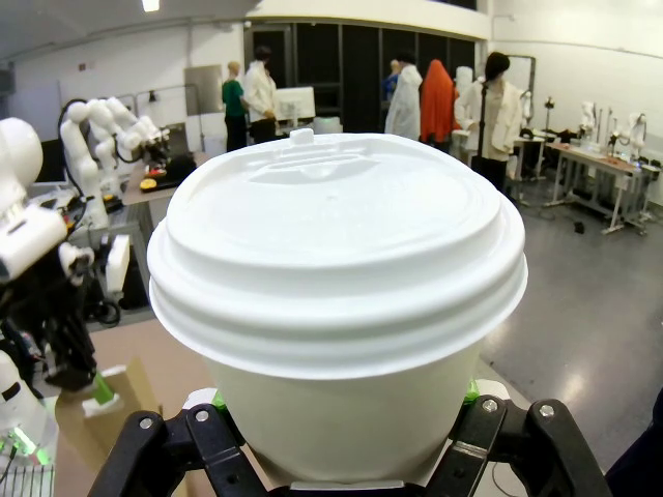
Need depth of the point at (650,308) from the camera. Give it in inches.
88.3in
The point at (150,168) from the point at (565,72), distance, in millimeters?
6670mm
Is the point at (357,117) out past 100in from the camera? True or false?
True
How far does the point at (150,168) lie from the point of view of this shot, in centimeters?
221.3cm
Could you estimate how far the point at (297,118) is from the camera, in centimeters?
483.2cm
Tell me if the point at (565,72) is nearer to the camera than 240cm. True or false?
False
